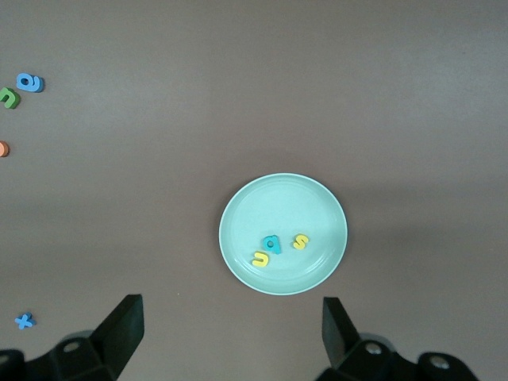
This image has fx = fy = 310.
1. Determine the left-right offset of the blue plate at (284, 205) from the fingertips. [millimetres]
Right: 59 millimetres
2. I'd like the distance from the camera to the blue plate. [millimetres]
488 millimetres
